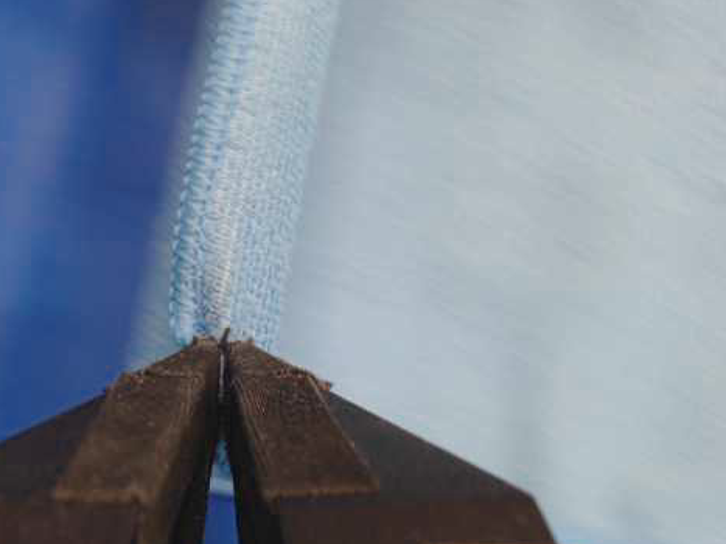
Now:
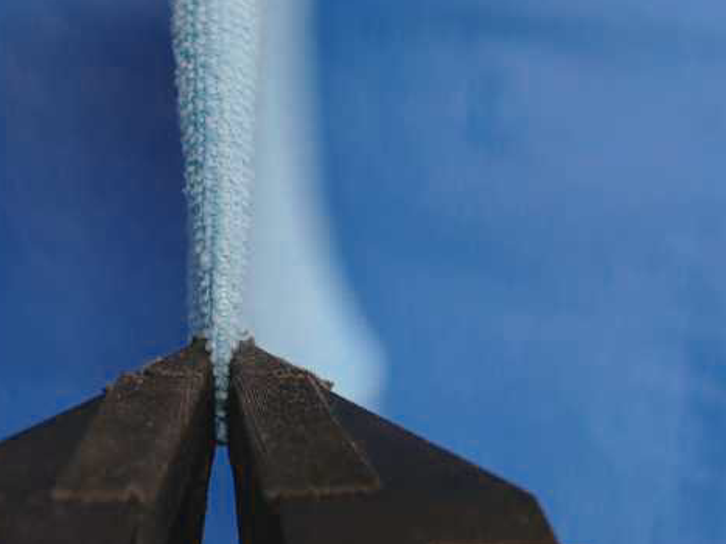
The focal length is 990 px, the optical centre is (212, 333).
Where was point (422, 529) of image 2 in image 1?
on the gripper
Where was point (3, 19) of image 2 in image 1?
out of view
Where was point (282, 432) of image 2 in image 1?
on the gripper
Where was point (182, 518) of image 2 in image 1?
on the gripper
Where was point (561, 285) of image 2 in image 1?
out of view
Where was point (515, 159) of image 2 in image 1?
out of view
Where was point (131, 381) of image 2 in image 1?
on the gripper
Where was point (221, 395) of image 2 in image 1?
moved
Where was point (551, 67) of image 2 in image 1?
out of view
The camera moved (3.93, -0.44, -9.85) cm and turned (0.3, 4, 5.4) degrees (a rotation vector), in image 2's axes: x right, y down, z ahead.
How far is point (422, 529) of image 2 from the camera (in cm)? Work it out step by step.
In image 1: it moves with the camera, so can't triangulate
Depth by eye ≈ 8.8 cm
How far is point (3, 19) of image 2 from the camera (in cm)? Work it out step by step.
In image 1: out of view, so can't triangulate
Depth by eye ≈ 32.8 cm
